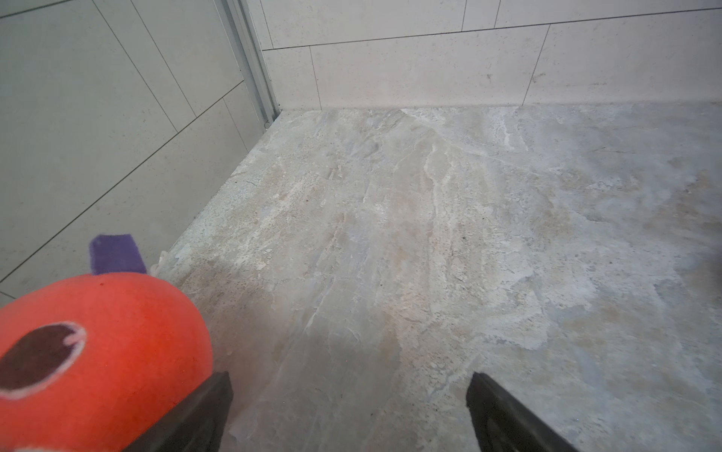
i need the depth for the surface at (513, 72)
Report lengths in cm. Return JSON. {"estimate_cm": 34.0}
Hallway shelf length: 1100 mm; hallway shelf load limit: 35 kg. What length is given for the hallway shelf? The hallway shelf's length is given as 1100 mm.
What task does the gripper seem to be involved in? The task isn't clear, but the open gripper is near a soft-looking red-orange object and may be about to handle it.
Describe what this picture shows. Two dark gripper fingers reach over a mottled grey-beige stone-like surface with pale tiled walls behind it, and a rounded red-orange object with a dark oval patch and a purple piece on top sits at the lower left.
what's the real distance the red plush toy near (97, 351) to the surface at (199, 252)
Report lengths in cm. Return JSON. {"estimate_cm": 15.9}
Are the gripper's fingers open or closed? Open, with a wide gap
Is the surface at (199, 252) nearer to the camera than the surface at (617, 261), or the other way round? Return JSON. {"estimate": "surface at (617, 261)"}
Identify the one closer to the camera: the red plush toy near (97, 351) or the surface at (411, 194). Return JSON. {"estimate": "red plush toy near (97, 351)"}
